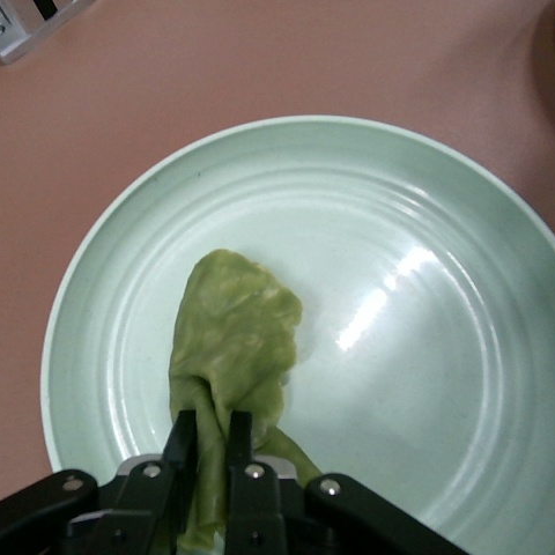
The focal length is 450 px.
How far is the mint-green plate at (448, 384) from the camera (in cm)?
18.2
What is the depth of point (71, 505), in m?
0.104
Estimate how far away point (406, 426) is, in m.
0.166
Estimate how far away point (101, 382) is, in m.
0.179
